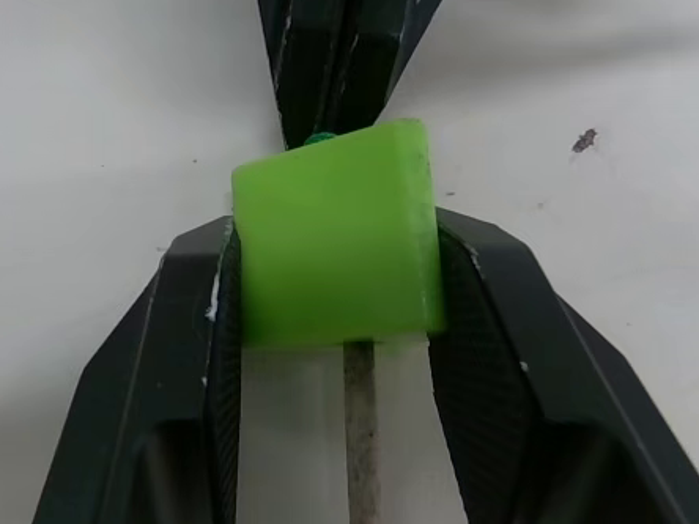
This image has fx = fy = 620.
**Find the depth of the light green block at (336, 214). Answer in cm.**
8.3 cm

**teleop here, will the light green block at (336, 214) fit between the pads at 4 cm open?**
yep

